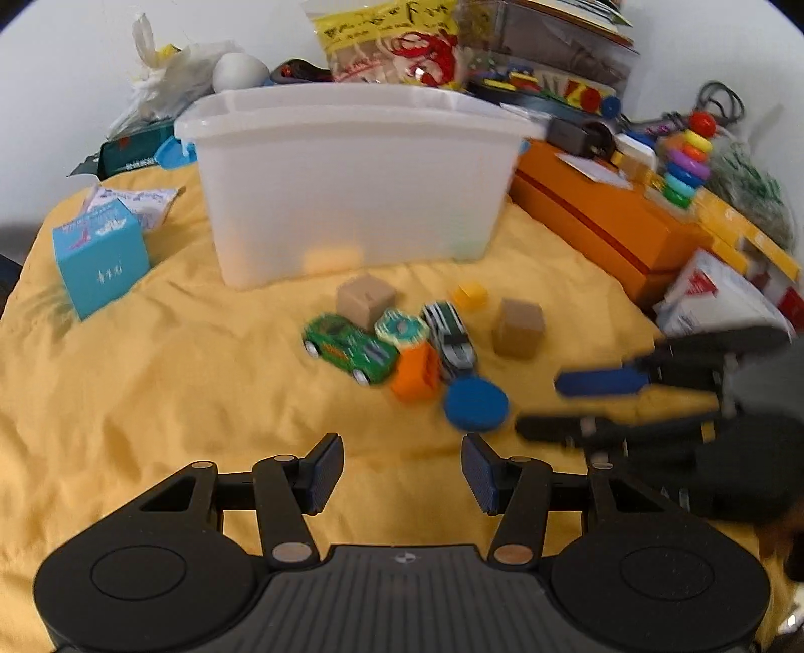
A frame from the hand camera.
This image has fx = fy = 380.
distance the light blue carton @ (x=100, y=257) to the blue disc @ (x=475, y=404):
30 centimetres.
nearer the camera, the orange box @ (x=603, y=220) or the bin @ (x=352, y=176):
The bin.
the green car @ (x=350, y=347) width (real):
3 centimetres.
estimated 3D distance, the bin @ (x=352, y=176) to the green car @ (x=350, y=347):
12 centimetres.
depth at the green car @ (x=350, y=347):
23 centimetres.
